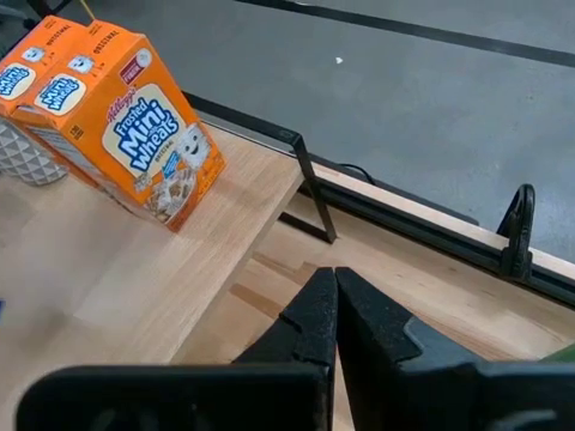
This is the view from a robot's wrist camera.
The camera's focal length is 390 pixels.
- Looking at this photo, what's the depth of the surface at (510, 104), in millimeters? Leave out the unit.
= 1433
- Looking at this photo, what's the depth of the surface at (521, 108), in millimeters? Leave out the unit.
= 1412
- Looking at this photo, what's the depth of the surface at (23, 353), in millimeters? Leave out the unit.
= 275
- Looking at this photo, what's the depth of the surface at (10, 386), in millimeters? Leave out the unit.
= 265
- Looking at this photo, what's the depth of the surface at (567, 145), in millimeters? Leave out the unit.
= 1293
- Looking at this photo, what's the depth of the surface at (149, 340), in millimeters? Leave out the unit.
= 258
